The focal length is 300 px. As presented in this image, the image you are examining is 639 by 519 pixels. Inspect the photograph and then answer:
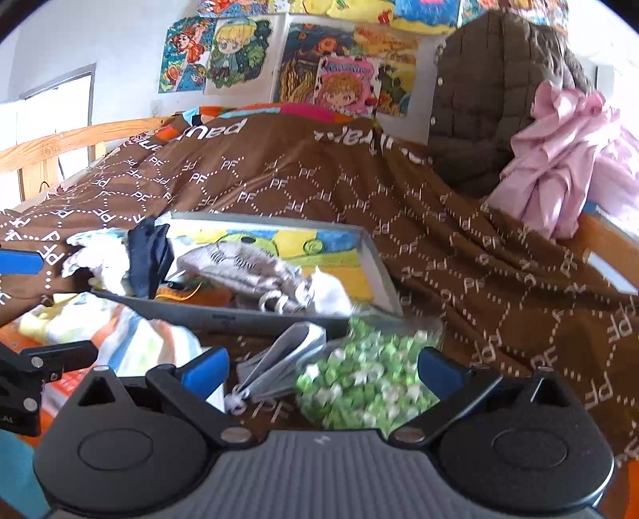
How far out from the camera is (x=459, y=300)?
346 mm

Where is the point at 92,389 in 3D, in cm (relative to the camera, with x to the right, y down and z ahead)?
(-6.8, 3.3, 6.2)

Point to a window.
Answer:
[60, 104]

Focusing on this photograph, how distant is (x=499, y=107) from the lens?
56.8cm

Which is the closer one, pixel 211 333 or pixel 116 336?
pixel 116 336

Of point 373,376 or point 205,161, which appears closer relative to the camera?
point 373,376

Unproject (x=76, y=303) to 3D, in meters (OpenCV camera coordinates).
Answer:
(-0.207, 0.021, 0.184)

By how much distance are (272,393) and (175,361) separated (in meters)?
0.089

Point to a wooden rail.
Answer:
(60,144)

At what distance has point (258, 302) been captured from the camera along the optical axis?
0.281 m

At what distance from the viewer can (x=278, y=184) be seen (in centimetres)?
58.3

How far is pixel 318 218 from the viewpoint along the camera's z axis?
1.812 ft

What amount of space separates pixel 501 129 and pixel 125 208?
31.97 inches

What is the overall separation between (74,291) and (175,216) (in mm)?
235

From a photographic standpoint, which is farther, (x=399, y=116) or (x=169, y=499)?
(x=399, y=116)

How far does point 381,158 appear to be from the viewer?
63.5cm

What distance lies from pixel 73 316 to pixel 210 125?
703 mm

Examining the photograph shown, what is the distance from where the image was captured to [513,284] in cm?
33.3

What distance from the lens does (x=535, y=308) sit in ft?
0.936
